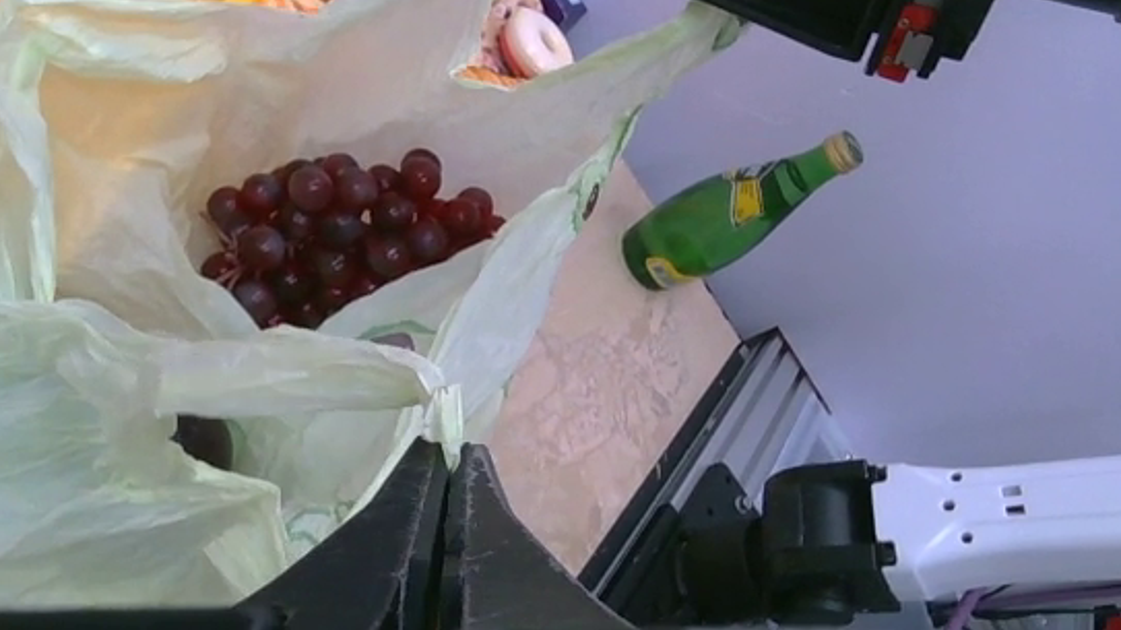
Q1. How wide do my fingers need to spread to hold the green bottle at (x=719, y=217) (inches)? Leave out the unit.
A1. 2.2

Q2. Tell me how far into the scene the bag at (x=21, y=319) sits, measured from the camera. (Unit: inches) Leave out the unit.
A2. 8.6

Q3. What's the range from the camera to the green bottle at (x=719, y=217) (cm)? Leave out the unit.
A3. 59.2

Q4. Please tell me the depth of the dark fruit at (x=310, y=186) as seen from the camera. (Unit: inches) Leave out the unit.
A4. 12.2

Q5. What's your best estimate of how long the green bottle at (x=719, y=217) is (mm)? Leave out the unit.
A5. 189

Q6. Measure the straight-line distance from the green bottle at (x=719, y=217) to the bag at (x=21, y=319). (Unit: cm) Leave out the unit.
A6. 48.2

